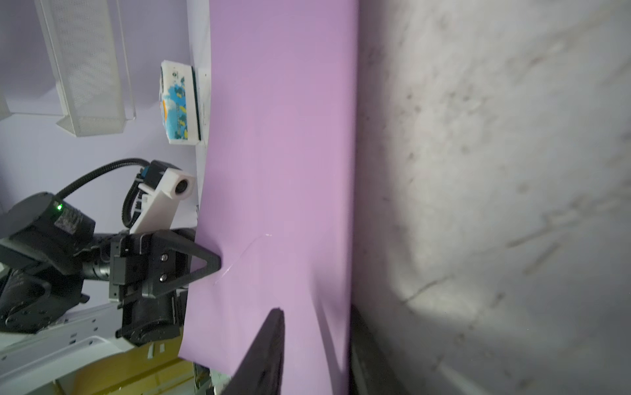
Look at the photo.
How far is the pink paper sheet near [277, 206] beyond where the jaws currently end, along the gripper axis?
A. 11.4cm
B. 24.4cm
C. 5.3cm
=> C
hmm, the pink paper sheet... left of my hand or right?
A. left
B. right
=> A
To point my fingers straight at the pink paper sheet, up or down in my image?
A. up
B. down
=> A
